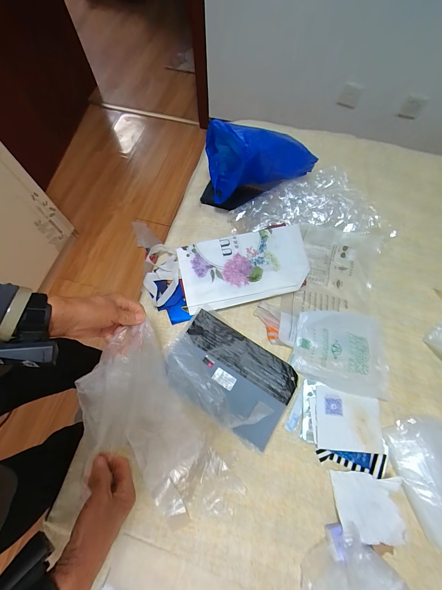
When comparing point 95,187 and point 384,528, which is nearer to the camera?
point 384,528

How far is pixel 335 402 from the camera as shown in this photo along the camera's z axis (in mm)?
542

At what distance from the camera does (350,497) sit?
48.6cm

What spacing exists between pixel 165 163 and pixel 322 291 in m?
1.22

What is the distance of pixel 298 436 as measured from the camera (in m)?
0.53

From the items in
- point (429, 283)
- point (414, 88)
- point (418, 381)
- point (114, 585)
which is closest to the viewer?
point (114, 585)

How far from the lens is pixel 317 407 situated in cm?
54.1

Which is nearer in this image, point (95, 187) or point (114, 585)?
point (114, 585)

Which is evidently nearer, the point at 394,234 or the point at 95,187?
the point at 394,234

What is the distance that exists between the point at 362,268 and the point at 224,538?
0.65 meters

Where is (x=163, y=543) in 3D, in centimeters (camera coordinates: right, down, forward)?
(-10.6, 45.6, 46.8)

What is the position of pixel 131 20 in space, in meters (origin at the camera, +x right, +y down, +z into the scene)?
(-0.546, -1.663, 1.546)

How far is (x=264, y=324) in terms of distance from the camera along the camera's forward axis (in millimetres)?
609

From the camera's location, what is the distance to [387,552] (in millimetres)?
456

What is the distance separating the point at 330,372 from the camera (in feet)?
1.82

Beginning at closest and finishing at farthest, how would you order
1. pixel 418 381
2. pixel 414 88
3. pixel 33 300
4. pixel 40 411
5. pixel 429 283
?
1. pixel 33 300
2. pixel 418 381
3. pixel 429 283
4. pixel 40 411
5. pixel 414 88

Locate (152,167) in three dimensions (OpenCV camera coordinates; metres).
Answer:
(-0.388, -0.728, 1.452)

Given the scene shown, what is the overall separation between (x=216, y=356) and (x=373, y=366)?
0.34 meters

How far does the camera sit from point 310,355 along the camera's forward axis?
57.1 cm

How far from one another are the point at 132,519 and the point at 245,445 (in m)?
0.24

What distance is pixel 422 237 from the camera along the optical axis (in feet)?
2.19

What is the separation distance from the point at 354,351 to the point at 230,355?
0.27 meters

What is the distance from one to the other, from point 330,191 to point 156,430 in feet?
2.29
